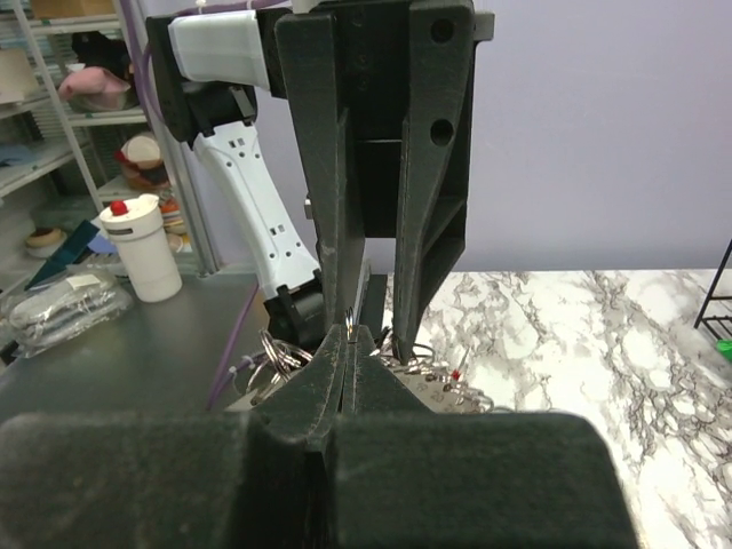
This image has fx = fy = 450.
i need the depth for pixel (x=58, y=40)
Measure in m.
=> 2.185 meters
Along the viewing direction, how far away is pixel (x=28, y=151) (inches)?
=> 91.7 inches
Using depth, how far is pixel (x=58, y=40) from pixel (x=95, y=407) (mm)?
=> 2398 millimeters
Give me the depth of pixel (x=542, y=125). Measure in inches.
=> 26.4 inches
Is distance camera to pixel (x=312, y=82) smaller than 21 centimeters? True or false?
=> True
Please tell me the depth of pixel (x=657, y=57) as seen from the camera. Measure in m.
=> 0.609 meters
